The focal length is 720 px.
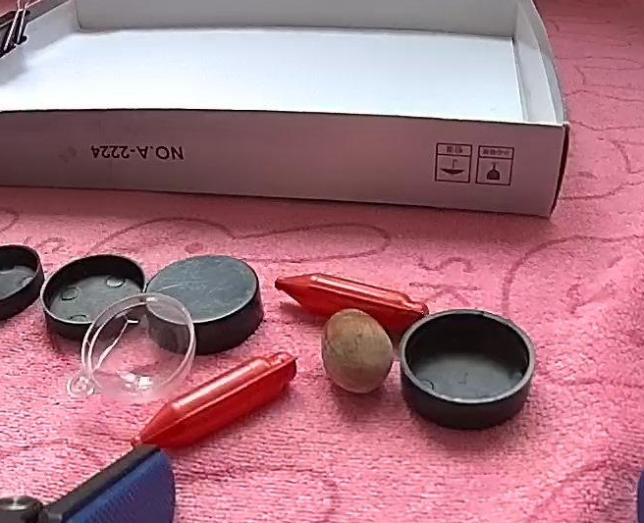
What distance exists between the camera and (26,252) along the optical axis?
0.229m

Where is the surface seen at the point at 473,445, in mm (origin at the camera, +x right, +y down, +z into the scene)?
(35, 43, 165)

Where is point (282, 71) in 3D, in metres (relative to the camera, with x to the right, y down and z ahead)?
(-0.022, -0.100, 0.377)

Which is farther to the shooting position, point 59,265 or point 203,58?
point 203,58

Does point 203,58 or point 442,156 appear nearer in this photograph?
point 442,156

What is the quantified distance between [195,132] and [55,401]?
0.109m

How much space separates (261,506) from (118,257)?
0.102 metres

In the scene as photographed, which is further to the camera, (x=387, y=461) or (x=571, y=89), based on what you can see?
(x=571, y=89)

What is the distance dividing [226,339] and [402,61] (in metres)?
0.236

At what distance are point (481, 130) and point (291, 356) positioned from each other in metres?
0.103

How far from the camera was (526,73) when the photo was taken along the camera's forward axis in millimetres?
348

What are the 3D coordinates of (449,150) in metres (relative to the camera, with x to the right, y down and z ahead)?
(0.042, -0.037, 0.239)

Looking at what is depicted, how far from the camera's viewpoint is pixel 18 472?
6.43 inches

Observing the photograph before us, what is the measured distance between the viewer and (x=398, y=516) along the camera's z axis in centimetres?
14.9

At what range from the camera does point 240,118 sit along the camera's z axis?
0.245 meters

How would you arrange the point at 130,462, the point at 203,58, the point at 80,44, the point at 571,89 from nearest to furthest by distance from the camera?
the point at 130,462, the point at 571,89, the point at 203,58, the point at 80,44

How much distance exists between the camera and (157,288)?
20.7 centimetres

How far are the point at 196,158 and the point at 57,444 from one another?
122 mm

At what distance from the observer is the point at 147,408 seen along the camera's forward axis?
0.589 feet

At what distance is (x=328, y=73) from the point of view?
0.369 m

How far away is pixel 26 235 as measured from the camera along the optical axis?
25.1 cm

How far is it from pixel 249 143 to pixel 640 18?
14.86 inches

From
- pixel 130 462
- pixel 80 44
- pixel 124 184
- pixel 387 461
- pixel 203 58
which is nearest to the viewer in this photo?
pixel 130 462
